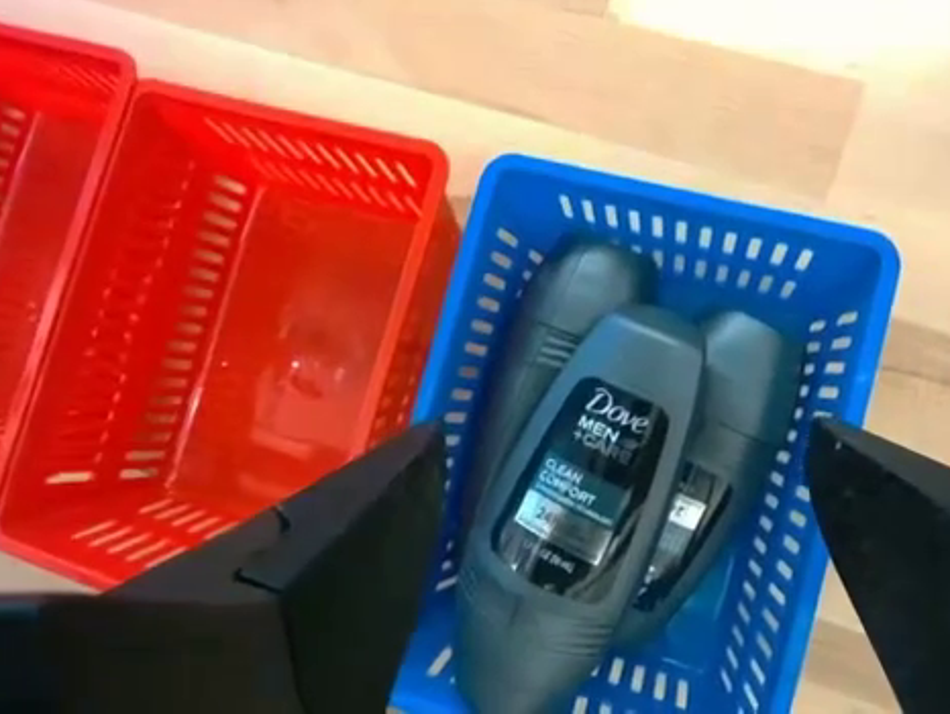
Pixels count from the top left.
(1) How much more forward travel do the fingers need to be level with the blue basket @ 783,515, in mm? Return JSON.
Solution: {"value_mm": 59}
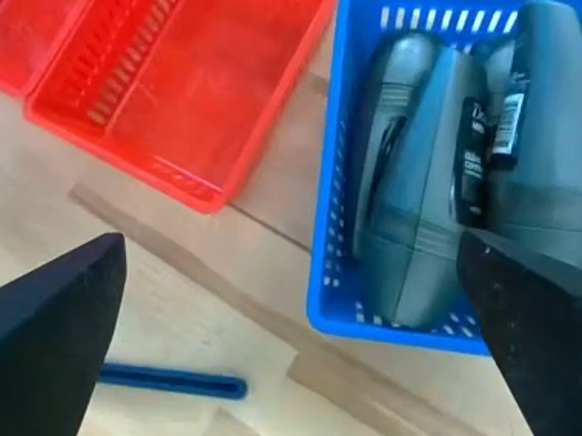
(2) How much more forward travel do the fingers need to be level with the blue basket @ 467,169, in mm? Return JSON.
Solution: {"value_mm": 83}
